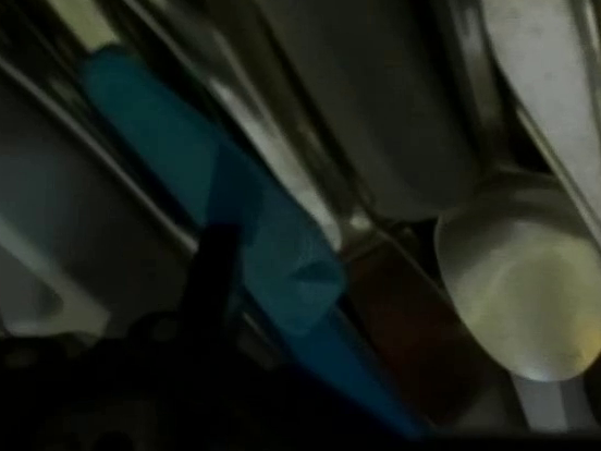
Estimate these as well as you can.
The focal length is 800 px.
What distance is the round metal spoon bowl located at (532, 290) from the camera at (mm)? A rough figure will do.
~183 mm

What distance is the blue-handled utensil located at (210, 180) from the camera at (mm)? A rough figure will do.
~145 mm

What distance is the point at (144, 211) from the camera at (mm)? A rough figure will do.
~163 mm

What distance is the point at (357, 189) from the camera at (mm)? A rough figure will do.
~155 mm

What distance is the point at (551, 399) from the camera at (mm)? A rough figure will do.
~207 mm

